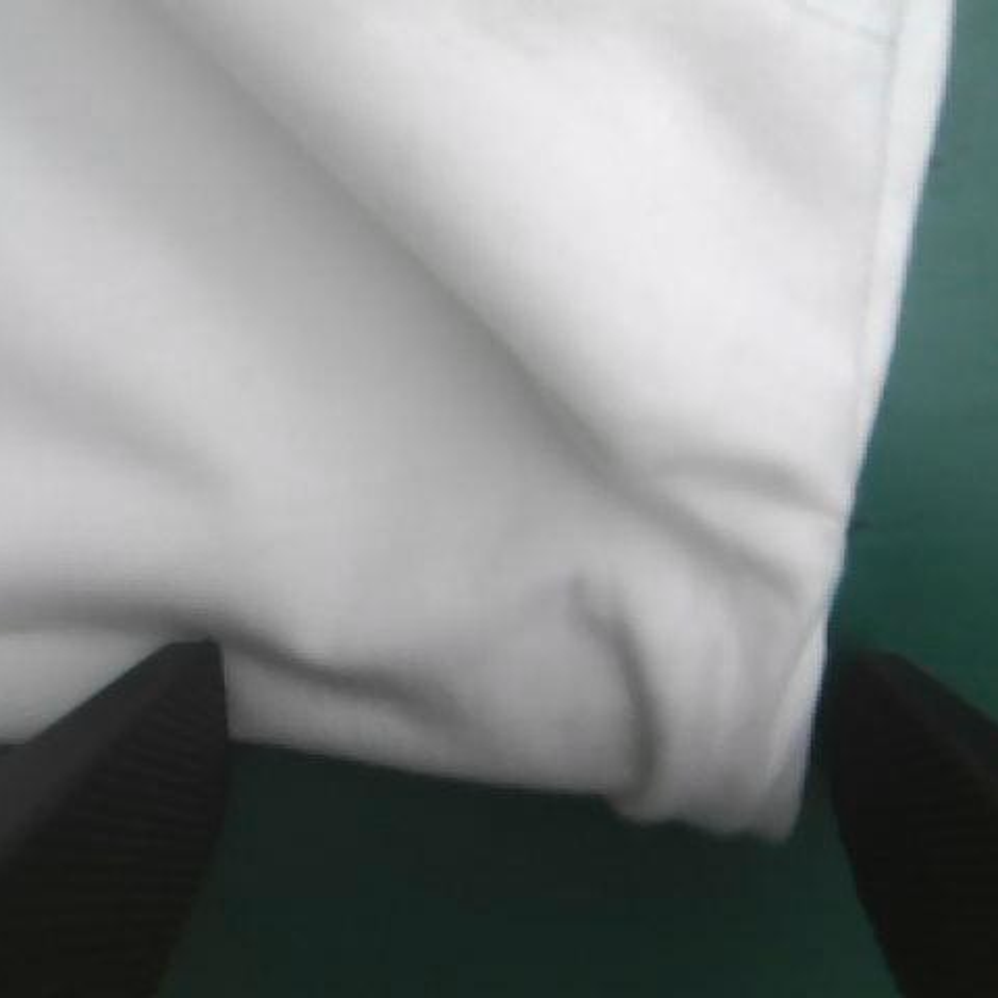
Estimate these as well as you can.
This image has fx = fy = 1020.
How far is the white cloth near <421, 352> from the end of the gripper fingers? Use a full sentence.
From the fingertips, the distance to the white cloth near <421, 352> comes to 1.8 in.
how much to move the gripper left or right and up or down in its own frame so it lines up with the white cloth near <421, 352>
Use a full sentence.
The sideways and vertical offset from the gripper's axis to the white cloth near <421, 352> is 0.5 in to the left and 1.7 in up.
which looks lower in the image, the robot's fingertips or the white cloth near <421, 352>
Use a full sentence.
The robot's fingertips are lower in the image.
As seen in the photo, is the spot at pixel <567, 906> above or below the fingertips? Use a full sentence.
In the photo, the spot at pixel <567, 906> is below the fingertips.
